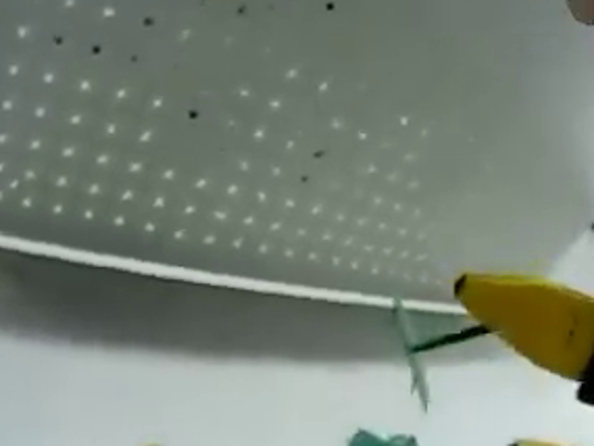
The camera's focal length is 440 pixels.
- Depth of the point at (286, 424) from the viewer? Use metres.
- 0.318 m
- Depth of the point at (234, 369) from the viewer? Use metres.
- 0.339 m
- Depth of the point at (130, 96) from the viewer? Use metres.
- 0.269 m
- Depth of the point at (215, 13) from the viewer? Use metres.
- 0.249 m
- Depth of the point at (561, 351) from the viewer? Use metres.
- 0.112 m
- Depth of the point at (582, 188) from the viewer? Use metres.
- 0.472 m
